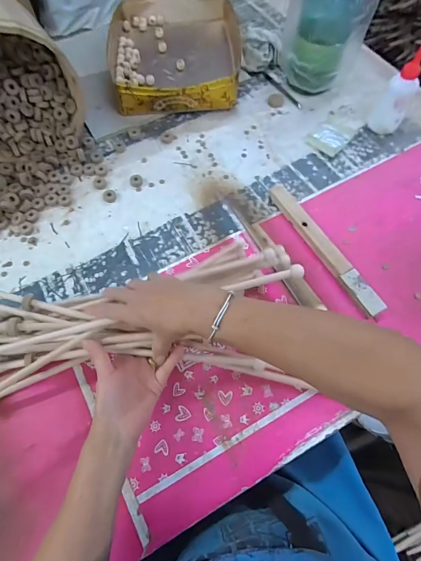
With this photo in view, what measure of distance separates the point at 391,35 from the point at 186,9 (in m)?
0.77

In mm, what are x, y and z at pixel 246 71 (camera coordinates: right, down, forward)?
(82, -486, 779)

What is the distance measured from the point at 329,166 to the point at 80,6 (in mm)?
1950

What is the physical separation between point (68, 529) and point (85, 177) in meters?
0.59

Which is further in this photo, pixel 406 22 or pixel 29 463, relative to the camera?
pixel 406 22

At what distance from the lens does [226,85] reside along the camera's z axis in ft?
2.23

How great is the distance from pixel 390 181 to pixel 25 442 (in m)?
0.78

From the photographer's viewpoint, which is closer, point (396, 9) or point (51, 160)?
point (51, 160)

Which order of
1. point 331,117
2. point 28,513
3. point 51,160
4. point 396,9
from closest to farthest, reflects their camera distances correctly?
1. point 28,513
2. point 51,160
3. point 331,117
4. point 396,9

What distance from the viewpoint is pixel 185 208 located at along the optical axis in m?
0.61

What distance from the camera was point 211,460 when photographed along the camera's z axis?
410 millimetres

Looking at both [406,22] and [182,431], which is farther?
[406,22]

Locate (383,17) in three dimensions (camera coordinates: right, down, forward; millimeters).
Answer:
(588, -895, 1182)

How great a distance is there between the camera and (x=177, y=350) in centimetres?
41.9

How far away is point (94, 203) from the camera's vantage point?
2.007 feet

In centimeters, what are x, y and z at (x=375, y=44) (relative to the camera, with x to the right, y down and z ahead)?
(58.6, -83.8, 122.3)

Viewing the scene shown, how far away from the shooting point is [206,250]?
1.866 ft

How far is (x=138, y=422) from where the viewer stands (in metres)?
0.37

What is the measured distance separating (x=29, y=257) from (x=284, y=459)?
53.6cm

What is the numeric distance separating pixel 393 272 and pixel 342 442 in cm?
29.2

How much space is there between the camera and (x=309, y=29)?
0.66 meters

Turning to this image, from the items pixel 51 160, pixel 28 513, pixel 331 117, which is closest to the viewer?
pixel 28 513

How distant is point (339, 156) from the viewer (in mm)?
674
